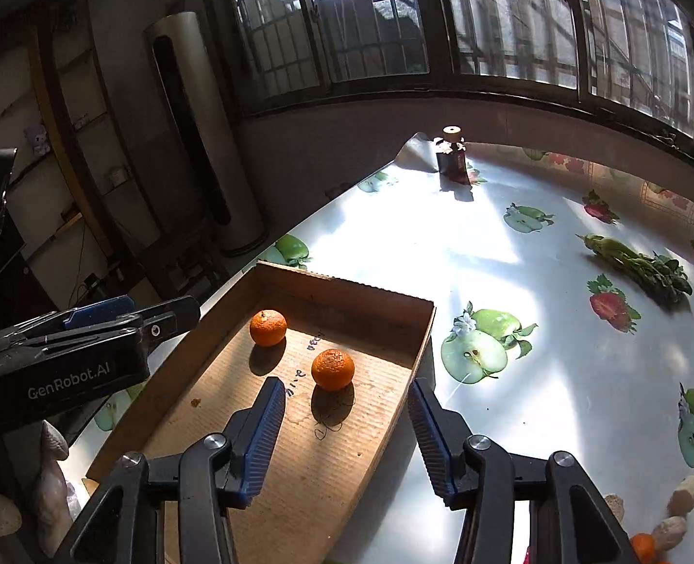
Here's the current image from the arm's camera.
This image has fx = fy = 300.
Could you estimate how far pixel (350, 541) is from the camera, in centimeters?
13.7cm
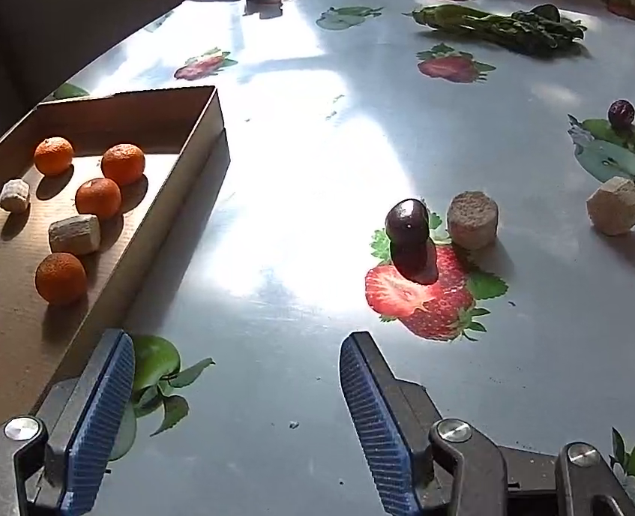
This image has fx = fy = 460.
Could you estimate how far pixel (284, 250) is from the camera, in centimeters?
26.1cm
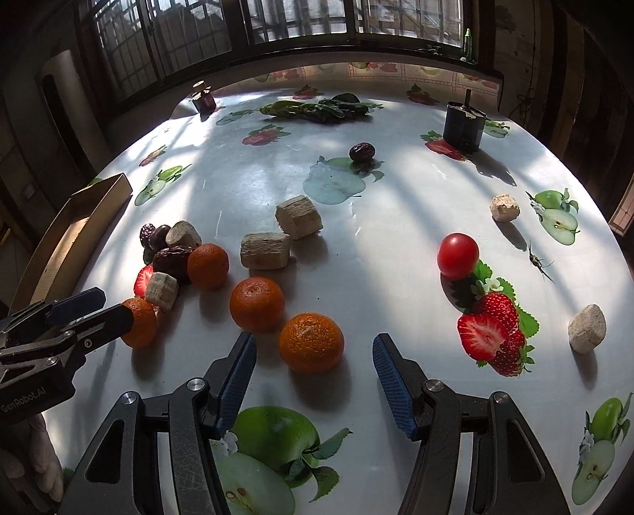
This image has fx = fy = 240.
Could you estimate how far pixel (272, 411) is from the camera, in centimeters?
11.6cm
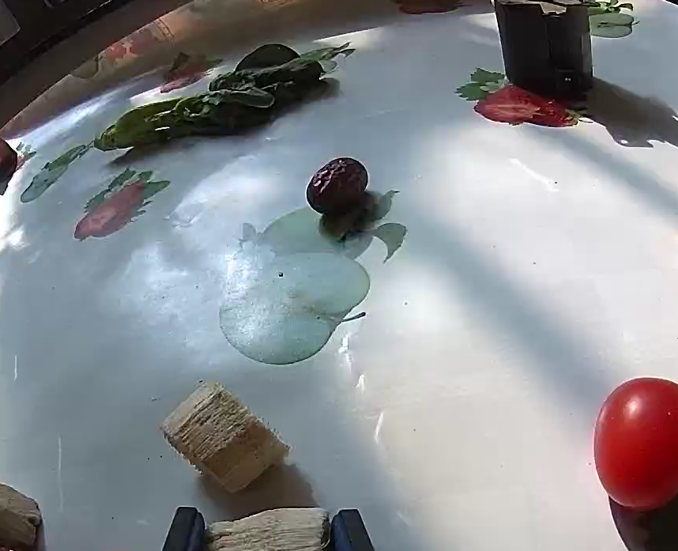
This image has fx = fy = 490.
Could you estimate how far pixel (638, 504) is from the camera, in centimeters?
9.2cm
